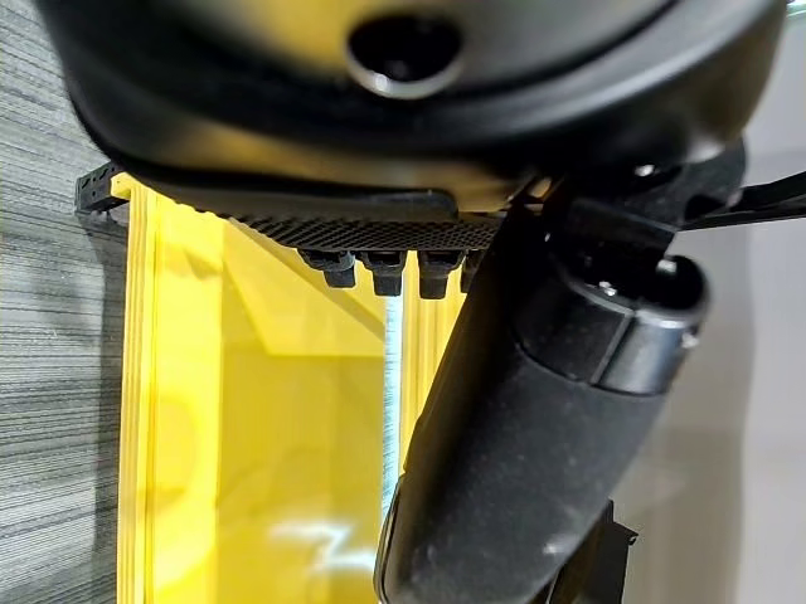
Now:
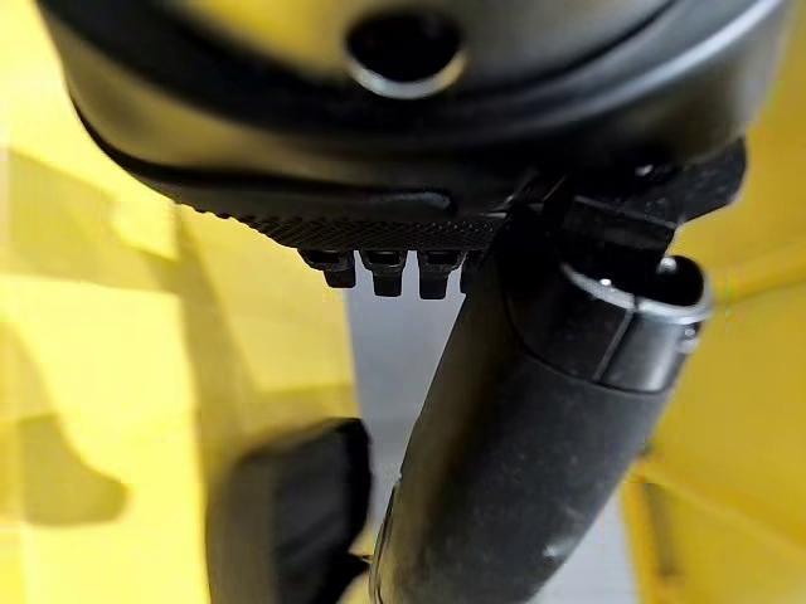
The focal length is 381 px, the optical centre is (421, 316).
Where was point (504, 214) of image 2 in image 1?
on the gripper
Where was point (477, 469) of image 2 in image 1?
on the gripper
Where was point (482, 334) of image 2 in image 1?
on the gripper
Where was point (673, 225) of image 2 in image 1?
on the gripper
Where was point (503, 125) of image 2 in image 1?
on the gripper
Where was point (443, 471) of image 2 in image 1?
on the gripper
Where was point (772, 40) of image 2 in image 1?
on the gripper
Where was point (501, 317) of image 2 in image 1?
on the gripper
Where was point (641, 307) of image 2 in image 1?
on the gripper
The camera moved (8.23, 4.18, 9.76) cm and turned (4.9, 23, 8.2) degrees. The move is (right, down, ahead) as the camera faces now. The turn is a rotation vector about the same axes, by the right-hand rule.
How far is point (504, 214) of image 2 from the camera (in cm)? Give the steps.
Same point in image 1: it moves with the camera, so can't triangulate
Depth ≈ 6.6 cm
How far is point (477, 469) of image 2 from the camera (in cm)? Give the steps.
Same point in image 1: it moves with the camera, so can't triangulate
Depth ≈ 7.0 cm
